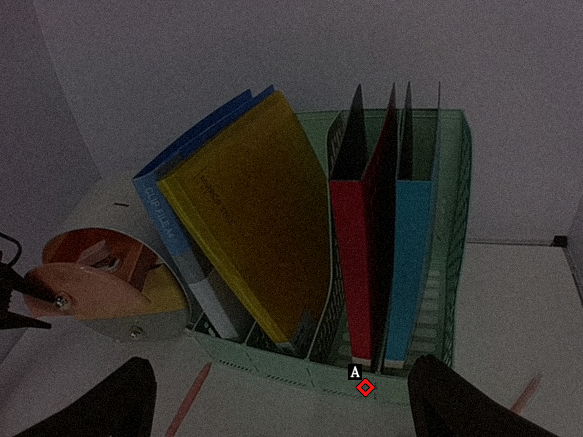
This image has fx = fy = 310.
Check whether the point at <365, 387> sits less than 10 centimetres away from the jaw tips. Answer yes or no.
no

